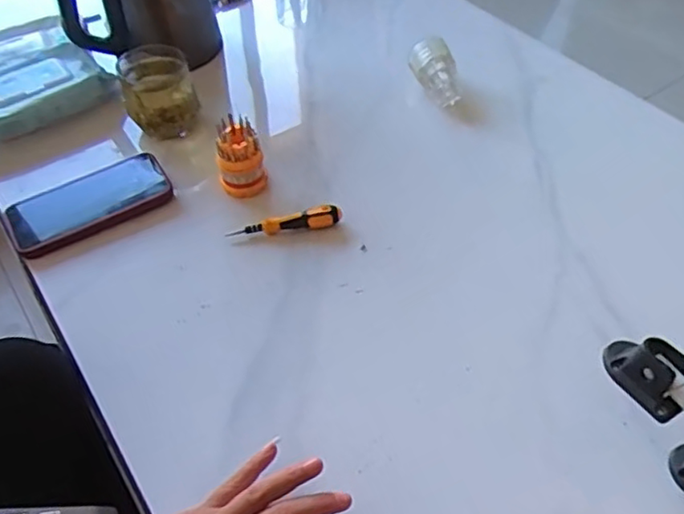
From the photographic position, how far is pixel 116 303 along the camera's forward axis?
1.969 ft

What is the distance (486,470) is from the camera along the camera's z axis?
47.4 centimetres

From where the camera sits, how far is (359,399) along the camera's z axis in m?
0.514

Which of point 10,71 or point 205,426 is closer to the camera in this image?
point 205,426

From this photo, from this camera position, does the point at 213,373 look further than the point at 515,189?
No

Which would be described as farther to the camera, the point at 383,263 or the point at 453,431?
the point at 383,263

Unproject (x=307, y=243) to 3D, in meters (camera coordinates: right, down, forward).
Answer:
(-0.034, -0.013, 0.630)

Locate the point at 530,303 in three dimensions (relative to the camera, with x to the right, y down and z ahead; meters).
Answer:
(0.169, 0.041, 0.569)

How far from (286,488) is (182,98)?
0.468 m

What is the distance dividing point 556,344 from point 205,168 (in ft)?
1.422

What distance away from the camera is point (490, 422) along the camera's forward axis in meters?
0.500

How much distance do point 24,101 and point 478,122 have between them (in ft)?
1.742

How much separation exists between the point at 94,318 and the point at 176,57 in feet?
1.013

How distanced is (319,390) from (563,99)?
45.8 centimetres

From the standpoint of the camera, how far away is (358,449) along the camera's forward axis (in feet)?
1.601

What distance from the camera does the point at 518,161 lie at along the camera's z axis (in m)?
0.689

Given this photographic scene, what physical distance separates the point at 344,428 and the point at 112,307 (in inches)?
10.01

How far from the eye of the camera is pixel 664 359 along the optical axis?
42.6 cm

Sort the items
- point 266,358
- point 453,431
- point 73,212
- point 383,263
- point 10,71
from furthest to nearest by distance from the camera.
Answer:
point 10,71 → point 73,212 → point 383,263 → point 266,358 → point 453,431

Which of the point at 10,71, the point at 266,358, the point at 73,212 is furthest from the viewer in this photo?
the point at 10,71

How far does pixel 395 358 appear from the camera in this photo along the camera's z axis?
53.8 cm

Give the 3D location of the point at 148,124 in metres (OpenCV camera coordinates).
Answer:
(-0.222, -0.153, 0.729)

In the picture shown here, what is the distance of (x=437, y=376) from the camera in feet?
1.729
